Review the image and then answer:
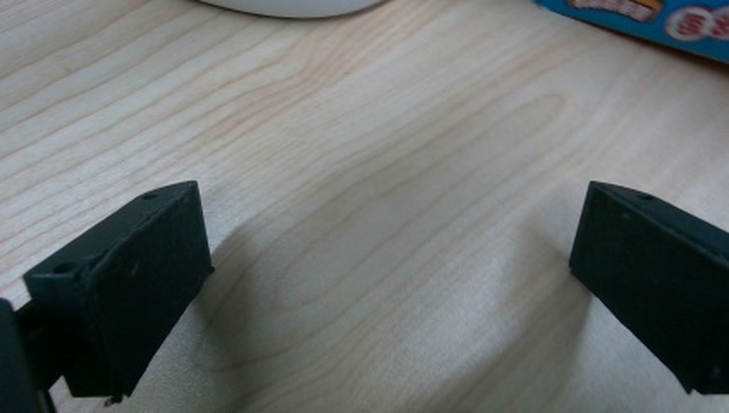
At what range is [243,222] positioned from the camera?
100mm

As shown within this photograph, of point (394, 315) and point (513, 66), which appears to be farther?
point (513, 66)

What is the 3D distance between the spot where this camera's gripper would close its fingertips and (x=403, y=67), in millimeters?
43

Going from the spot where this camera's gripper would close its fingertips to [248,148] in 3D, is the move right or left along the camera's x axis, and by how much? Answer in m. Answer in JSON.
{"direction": "left", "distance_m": 0.039}

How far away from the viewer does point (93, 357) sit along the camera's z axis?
0.056 m

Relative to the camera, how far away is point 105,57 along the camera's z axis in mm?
121

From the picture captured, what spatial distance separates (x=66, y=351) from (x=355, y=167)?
7.4cm

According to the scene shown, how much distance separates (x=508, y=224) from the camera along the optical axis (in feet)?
0.329

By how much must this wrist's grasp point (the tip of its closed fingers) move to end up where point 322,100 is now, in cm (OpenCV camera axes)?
(-1.8, -2.8, 0.8)

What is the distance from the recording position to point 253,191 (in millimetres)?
104

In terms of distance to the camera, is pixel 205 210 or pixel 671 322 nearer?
pixel 671 322

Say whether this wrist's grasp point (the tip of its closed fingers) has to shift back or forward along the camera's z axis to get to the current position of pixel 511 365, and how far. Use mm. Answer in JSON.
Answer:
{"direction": "back", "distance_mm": 21}

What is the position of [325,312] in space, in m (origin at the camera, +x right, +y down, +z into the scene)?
(-0.010, 0.026, 0.091)

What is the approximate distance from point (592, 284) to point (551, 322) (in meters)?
0.014

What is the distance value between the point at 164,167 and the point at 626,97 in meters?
0.142

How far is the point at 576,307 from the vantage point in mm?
92

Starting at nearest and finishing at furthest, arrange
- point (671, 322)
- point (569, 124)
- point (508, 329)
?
point (671, 322), point (508, 329), point (569, 124)

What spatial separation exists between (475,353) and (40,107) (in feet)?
0.472

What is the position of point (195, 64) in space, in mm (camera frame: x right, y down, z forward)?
(-55, -46, 120)

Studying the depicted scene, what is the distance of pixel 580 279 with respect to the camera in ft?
0.304

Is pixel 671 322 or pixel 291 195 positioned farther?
pixel 291 195

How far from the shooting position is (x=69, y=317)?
53 mm

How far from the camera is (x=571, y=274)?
0.312 feet

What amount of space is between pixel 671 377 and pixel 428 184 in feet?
0.238

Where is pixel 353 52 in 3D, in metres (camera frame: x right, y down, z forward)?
(-0.004, -0.051, 0.123)

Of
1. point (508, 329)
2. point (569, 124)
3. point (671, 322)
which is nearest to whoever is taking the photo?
point (671, 322)
